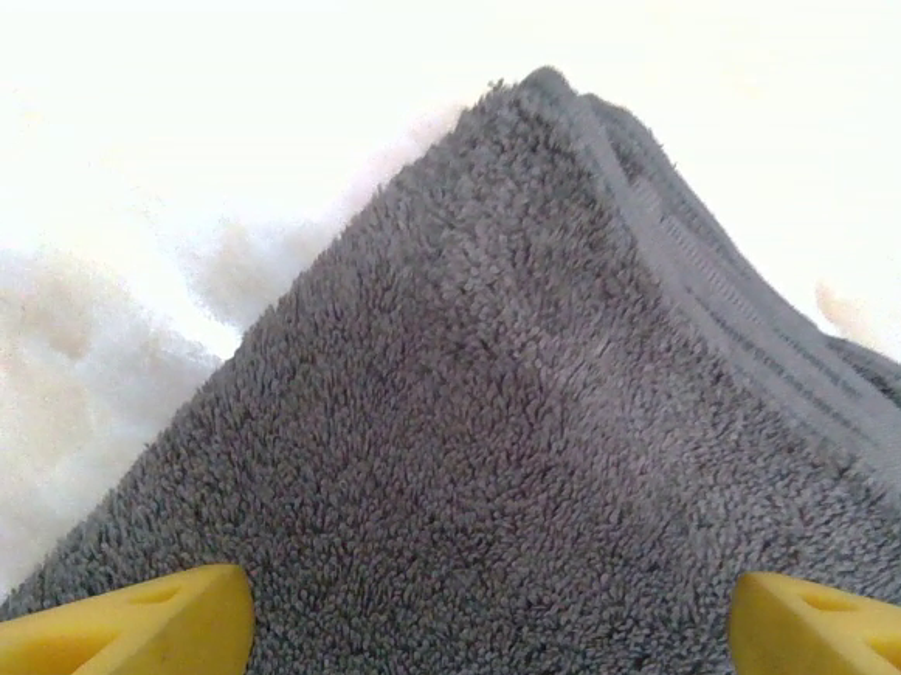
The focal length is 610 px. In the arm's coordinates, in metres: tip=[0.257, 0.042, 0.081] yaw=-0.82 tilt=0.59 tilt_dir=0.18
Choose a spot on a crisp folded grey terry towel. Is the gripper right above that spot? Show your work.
Crisp folded grey terry towel: at (497, 467)
Spot straight below the gripper: (415, 532)
Error right in the image ≈ 0.019 m
Error up in the image ≈ 0.015 m
Image right, in the arm's axes = (cos(yaw), sin(yaw)) = (cos(-0.82), sin(-0.82)) = (0.682, -0.731)
Image up, in the arm's axes = (-sin(yaw), cos(yaw)) = (0.731, 0.682)
Move = error right × image right + error up × image up = 0.019 × (0.682, -0.731) + 0.015 × (0.731, 0.682) = (0.024, -0.004) m
Goal = tip + move = (0.257, 0.042) + (0.024, -0.004) = (0.281, 0.038) m
Distance to move = √(0.024² + (-0.004)²) = 0.024 m
Lined up (within 0.02 m)? 0.024 ≥ 0.02, so no
